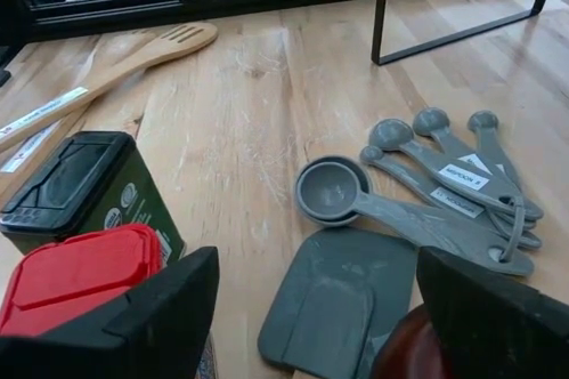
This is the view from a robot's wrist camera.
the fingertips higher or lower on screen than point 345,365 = higher
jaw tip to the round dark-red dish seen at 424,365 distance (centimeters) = 3.7
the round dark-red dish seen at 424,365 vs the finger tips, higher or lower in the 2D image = lower
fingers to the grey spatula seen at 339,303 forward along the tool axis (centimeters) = 5.5
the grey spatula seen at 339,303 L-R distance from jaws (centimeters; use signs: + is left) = -1.5
